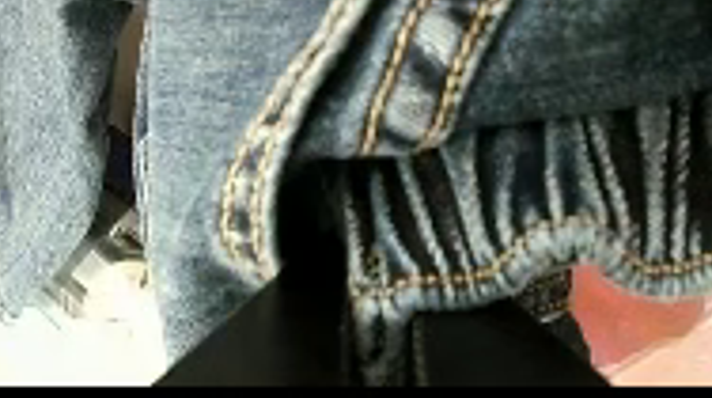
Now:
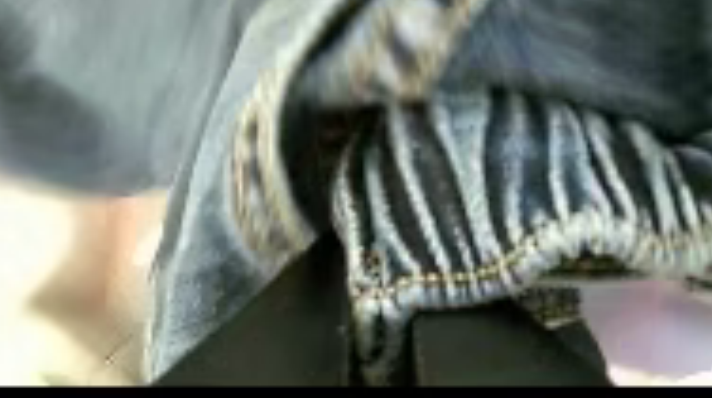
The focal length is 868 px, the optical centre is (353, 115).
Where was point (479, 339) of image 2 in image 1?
on the gripper
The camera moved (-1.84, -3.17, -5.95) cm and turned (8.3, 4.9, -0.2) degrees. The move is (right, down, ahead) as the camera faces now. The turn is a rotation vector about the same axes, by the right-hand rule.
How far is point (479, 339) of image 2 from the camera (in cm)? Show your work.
In image 1: it moves with the camera, so can't triangulate
Estimated depth ≈ 11.3 cm
